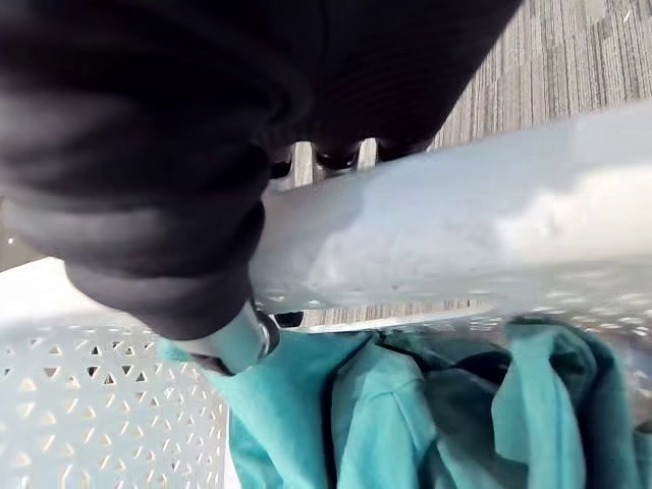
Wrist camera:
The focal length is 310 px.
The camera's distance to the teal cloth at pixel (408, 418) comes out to 0.136 m.
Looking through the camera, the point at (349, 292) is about 0.086 m away.
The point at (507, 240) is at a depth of 0.062 m.
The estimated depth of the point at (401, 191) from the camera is 0.071 m.
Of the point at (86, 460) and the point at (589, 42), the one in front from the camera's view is the point at (86, 460).
